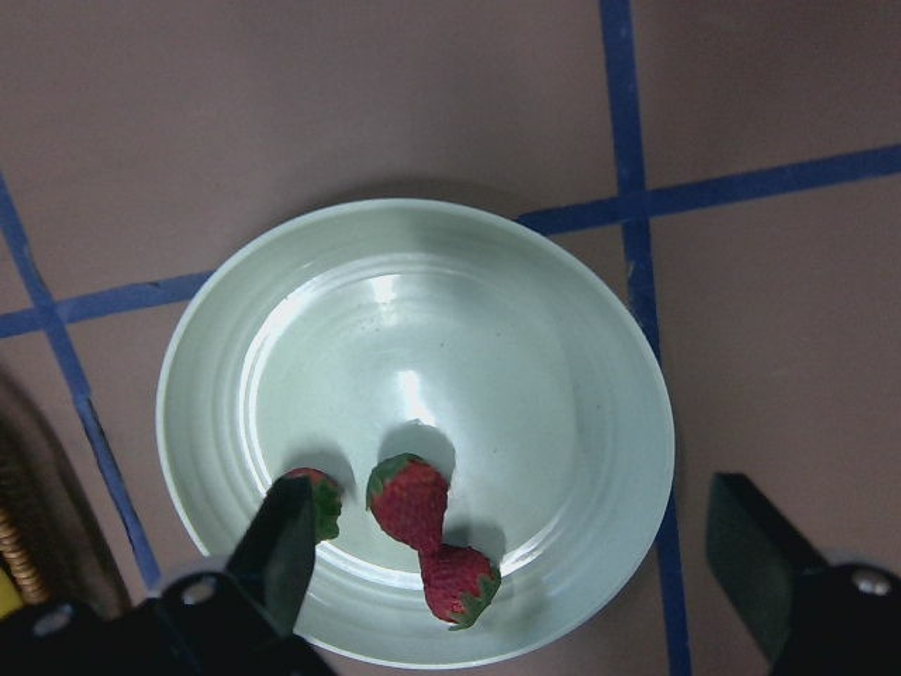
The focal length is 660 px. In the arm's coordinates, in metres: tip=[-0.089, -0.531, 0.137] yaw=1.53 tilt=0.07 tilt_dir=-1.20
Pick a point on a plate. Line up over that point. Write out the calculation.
Plate: pixel (376, 330)
Spot straight below the gripper: (513, 374)
Gap right in the image ≈ -0.053 m
Gap up in the image ≈ 0.018 m
Image right, in the arm's axes = (cos(yaw), sin(yaw)) = (cos(1.53), sin(1.53)) = (0.041, 0.999)
Image up, in the arm's axes = (-sin(yaw), cos(yaw)) = (-0.999, 0.041)
Move = gap right * image right + gap up * image up = -0.053 * (0.041, 0.999) + 0.018 * (-0.999, 0.041) = (-0.020, -0.052) m
Target = tip + move = (-0.089, -0.531) + (-0.020, -0.052) = (-0.109, -0.583) m
Distance to move = sqrt((-0.020)^2 + (-0.052)^2) = 0.056 m
Lined up already (within 0.02 m)? 0.056 >= 0.02, so no
